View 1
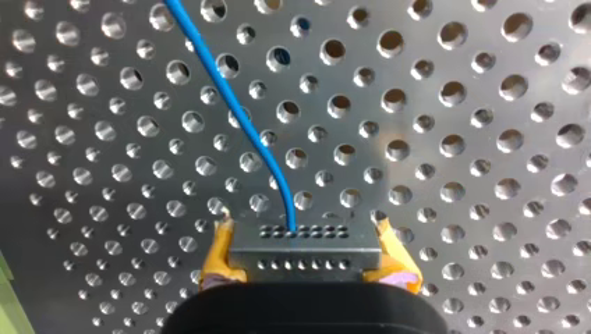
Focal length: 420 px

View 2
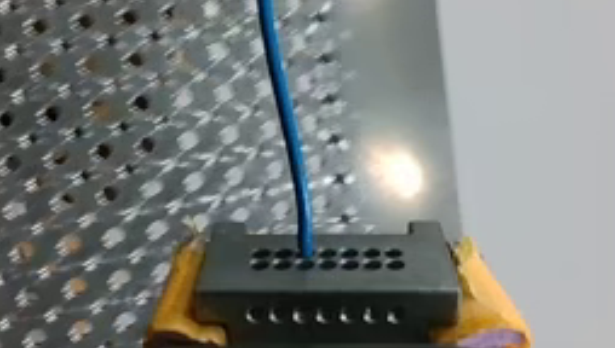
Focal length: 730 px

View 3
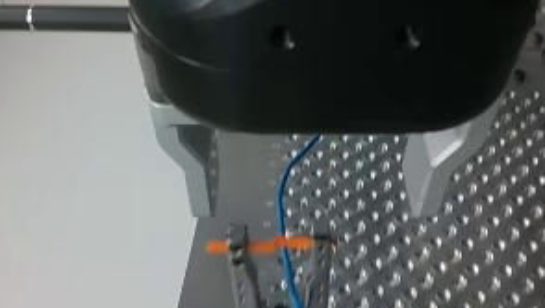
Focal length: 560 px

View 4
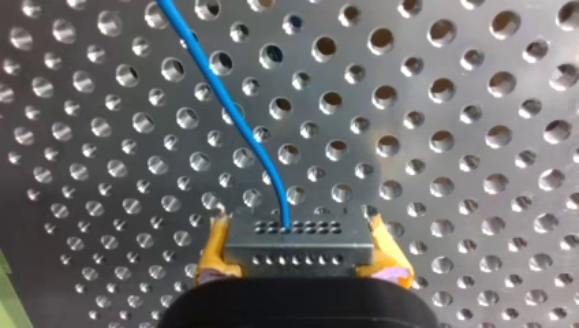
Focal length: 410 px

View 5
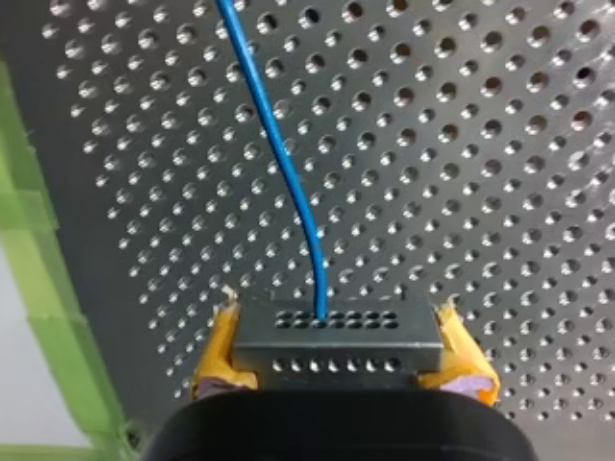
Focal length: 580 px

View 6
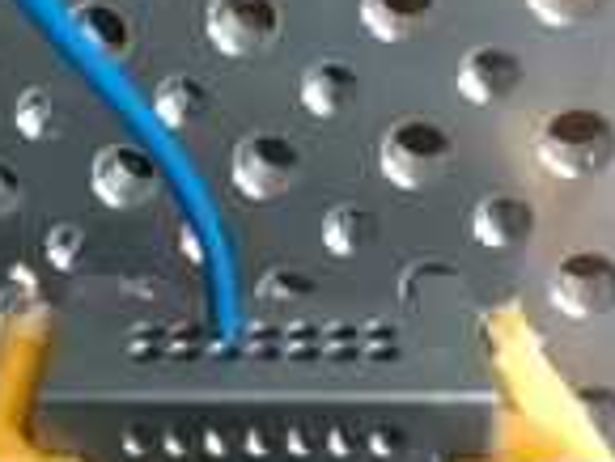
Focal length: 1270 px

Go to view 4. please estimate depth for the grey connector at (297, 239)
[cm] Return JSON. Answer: {"estimate_cm": 11.5}
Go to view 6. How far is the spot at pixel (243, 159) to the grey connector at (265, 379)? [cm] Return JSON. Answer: {"estimate_cm": 6.0}
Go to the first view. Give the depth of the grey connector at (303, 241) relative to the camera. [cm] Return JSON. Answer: {"estimate_cm": 11.6}
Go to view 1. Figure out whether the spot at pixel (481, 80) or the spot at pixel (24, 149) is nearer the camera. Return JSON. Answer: {"estimate": "spot at pixel (481, 80)"}
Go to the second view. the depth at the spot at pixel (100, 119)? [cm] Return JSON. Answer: {"estimate_cm": 33.8}
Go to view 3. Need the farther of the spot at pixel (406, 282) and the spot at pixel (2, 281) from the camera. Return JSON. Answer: {"estimate": "spot at pixel (2, 281)"}
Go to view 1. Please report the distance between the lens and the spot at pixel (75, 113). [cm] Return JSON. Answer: {"estimate_cm": 17.9}
